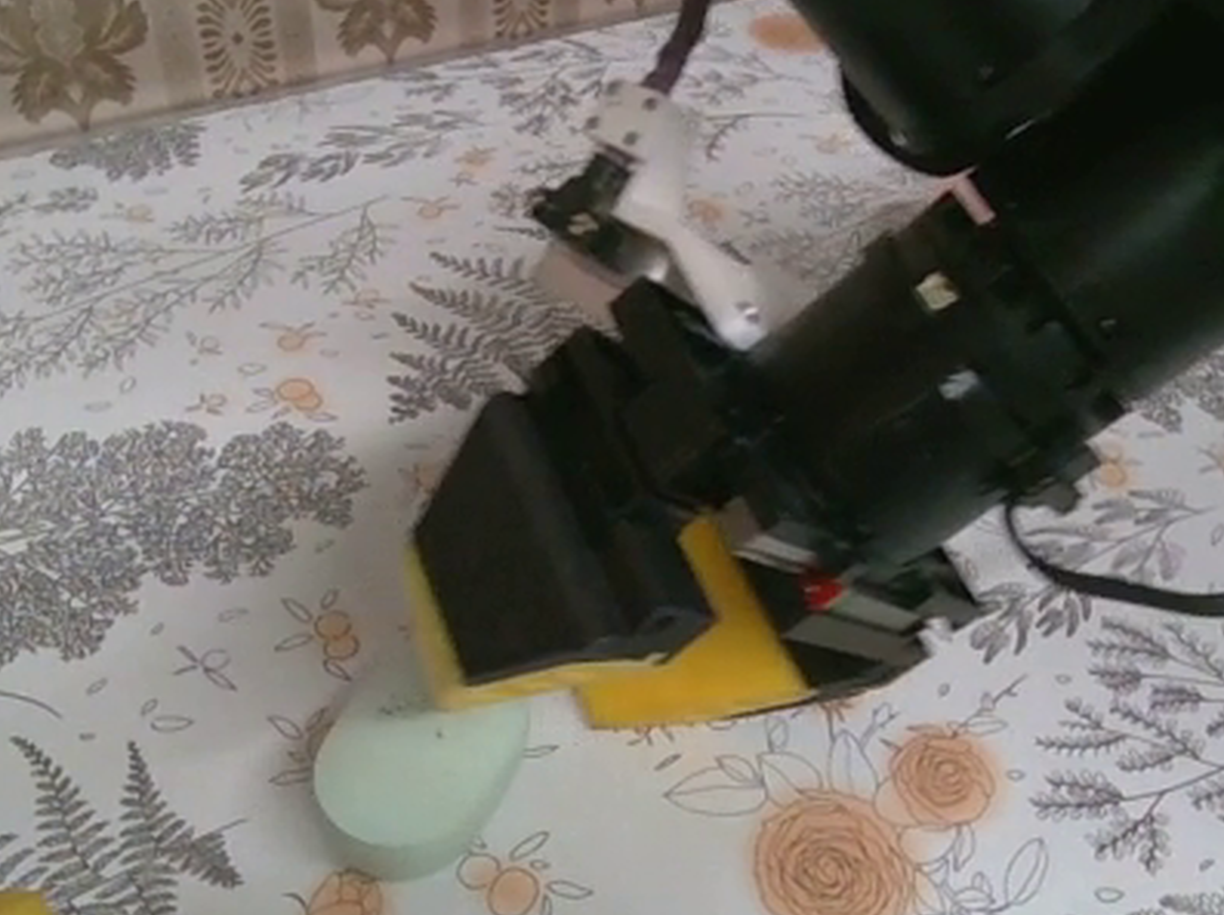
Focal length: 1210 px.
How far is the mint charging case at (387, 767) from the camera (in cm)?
27.9
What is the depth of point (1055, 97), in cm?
19.5
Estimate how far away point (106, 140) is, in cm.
47.7
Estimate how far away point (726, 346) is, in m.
0.247
